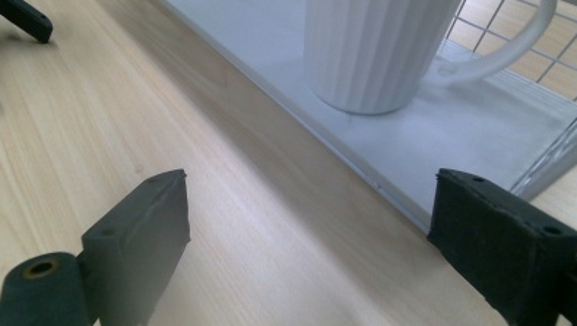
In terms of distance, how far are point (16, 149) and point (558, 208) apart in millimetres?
342

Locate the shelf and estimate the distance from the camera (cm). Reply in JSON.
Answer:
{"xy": [455, 138], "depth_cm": 19.9}

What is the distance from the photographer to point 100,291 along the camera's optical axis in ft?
0.212

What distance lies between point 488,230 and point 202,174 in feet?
0.518

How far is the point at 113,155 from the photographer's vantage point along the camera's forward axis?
205 mm

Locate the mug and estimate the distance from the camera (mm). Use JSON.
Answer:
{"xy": [380, 41], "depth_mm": 162}

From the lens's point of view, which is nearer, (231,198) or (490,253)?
(490,253)

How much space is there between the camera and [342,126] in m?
0.202

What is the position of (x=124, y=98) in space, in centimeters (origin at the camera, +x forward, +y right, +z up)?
(23.8, -12.5, 4.9)

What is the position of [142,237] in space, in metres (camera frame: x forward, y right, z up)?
(0.070, -0.033, -0.017)

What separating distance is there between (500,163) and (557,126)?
5.9cm

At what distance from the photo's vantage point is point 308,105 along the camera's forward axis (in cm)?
21.4

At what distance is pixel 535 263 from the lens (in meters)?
0.066

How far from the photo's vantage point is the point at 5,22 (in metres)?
0.301

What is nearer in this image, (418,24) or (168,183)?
(168,183)

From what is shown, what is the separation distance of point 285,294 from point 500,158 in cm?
14.8

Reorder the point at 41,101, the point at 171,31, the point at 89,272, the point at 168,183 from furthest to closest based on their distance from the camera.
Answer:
the point at 171,31
the point at 41,101
the point at 168,183
the point at 89,272

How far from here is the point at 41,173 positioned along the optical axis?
0.195 meters

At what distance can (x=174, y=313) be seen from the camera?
0.148 metres
